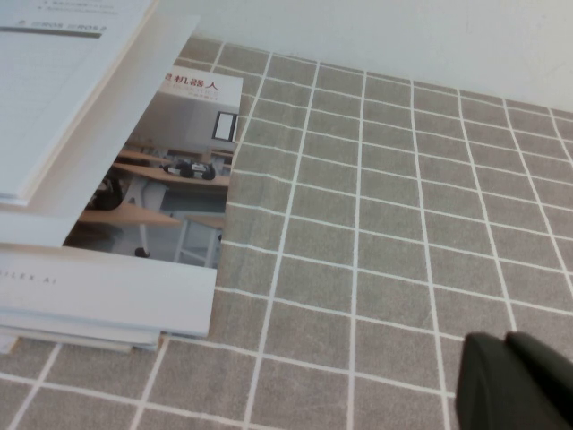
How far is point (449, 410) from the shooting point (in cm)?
27.6

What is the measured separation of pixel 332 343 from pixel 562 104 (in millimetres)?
403

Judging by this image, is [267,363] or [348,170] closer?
[267,363]

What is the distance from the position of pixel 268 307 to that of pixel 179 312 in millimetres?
50

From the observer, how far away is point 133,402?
9.86 inches

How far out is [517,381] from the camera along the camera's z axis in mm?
93

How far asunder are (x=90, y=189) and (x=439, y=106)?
0.357 m

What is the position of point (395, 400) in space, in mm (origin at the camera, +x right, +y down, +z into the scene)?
(56, 88, 275)

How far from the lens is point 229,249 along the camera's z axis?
0.332 m

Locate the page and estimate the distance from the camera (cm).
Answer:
[45, 80], 30.0 cm

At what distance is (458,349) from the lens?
1.003 feet

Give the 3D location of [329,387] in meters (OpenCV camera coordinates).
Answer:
(0.022, 0.081, 0.274)

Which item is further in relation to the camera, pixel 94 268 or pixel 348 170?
pixel 348 170

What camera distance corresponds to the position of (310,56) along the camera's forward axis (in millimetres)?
542

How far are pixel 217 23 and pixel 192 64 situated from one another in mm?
63

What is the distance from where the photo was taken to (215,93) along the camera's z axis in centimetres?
45.8

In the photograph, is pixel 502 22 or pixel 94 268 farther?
pixel 502 22

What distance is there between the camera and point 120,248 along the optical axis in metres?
0.307
